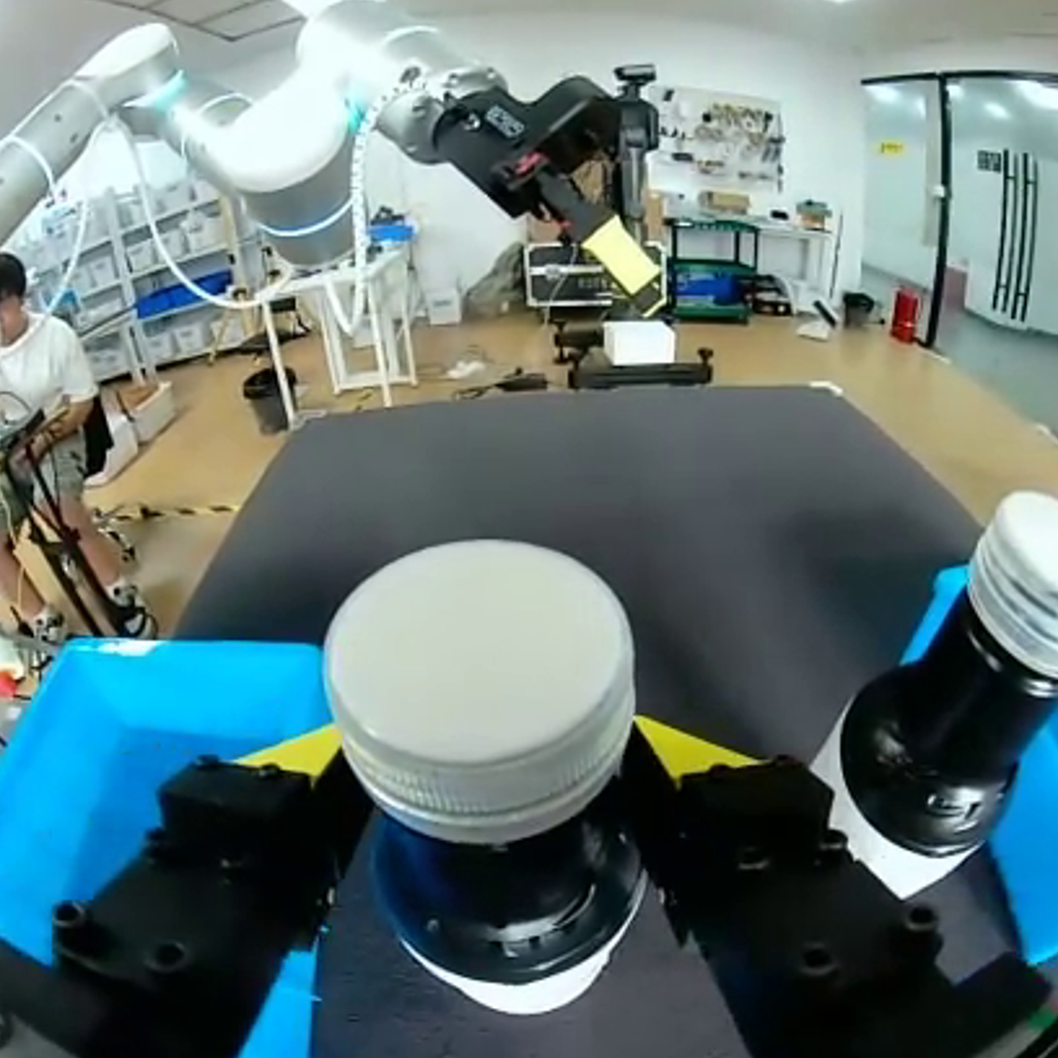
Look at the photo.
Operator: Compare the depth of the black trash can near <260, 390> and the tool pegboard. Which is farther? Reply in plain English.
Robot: My answer is the tool pegboard.
